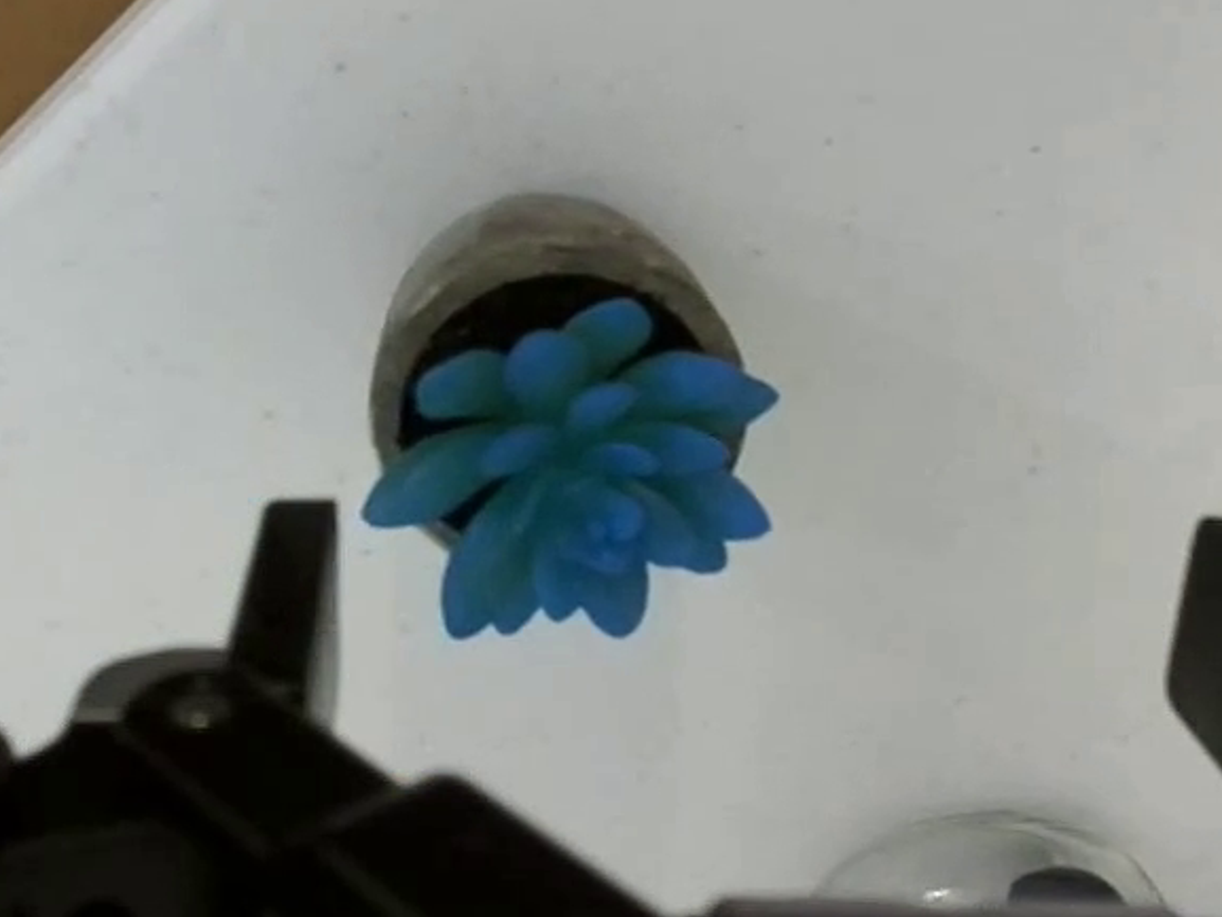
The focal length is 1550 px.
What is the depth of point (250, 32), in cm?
27.8
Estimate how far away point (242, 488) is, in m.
0.314
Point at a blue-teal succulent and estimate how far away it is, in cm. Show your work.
Location: (583, 450)
Opposite edges: (449, 558), (724, 361)
Apparent size = sqrt((724 - 449)^2 + (558 - 361)^2) = 338 px
Real size: about 5.1 cm
Depth = focal length * real size / apparent size = 1550 * 5.1 / 338 = 23.4 cm
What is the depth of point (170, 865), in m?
0.109
